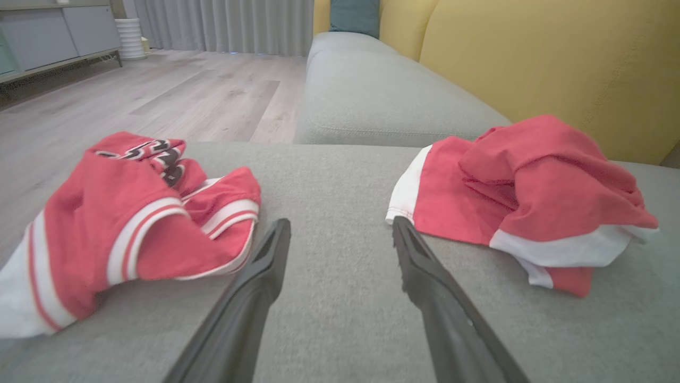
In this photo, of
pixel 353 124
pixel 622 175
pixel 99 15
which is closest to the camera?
pixel 622 175

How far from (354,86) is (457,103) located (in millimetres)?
279

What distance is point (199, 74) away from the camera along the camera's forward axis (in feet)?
7.113

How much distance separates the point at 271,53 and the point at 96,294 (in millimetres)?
3688

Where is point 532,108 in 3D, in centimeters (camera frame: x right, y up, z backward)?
(49.5, 24.4, -65.2)

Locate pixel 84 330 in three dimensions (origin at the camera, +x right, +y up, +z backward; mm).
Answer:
(-164, -82, -158)

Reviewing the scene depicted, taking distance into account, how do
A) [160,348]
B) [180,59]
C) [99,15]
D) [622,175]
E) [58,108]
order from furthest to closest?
[180,59] → [99,15] → [58,108] → [622,175] → [160,348]

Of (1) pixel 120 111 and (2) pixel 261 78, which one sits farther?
(2) pixel 261 78

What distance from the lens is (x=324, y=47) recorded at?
1.471 m

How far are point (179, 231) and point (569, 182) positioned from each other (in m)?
0.257

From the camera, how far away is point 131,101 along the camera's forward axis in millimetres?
1555

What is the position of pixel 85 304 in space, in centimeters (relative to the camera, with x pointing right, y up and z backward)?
(-16.0, -6.4, -15.6)

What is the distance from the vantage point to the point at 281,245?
0.093 metres

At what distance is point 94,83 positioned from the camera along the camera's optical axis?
1.821 m

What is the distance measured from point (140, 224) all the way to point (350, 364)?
15.2 centimetres

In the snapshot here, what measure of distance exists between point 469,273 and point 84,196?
28.3 centimetres

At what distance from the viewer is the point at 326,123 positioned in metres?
0.570

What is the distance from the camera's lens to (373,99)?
2.090 ft

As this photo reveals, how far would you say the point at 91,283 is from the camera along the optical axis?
0.490 ft

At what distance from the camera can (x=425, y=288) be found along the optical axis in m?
0.077

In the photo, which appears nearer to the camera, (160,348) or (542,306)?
(160,348)

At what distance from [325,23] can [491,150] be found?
2674 millimetres
